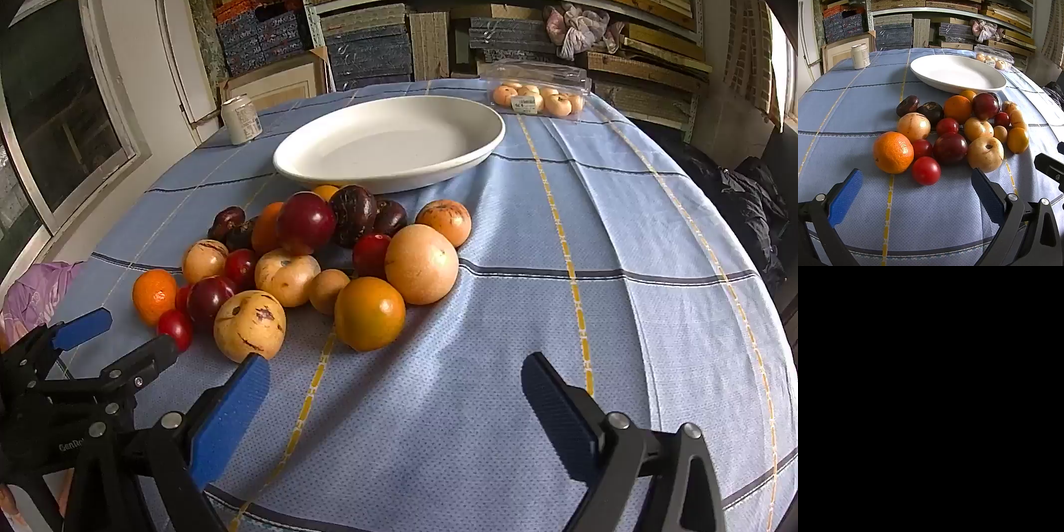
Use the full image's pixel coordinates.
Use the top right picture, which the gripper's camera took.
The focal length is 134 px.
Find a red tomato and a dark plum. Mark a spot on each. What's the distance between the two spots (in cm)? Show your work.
Red tomato: pixel (926, 170), depth ≈ 13.2 cm
Dark plum: pixel (949, 147), depth ≈ 14.4 cm
Offset in the image plane ≈ 3.4 cm
Depth offset = 14.4 − 13.2 = 1.2 cm
Distance = √(offset in the image plane² + depth offset²) = √(3.4² + 1.2²) = 3.6 cm
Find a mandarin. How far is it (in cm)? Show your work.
Pixel: (893, 152)
Opposite edges: (893, 131), (893, 174)
Span in the image = 174 − 131 = 43 px
Actual span ≈ 4.5 cm
Depth = focal length × actual span / span in the image = 134 × 4.5 / 43 = 14.0 cm
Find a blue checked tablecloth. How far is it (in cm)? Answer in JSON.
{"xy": [840, 117], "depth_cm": 23.1}
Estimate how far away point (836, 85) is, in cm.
33.0
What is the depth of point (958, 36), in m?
1.088
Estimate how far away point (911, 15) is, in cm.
97.1
